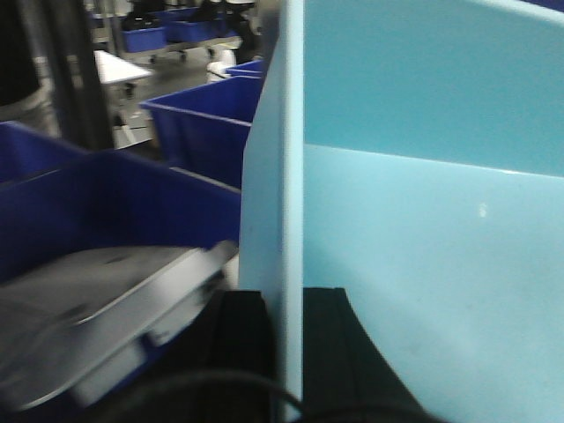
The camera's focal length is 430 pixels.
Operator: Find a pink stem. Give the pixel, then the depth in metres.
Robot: No pink stem in this image.
Operator: Find a blue bin. Give the pixel, then the depth in metres.
Robot: (423, 221), 0.215 metres
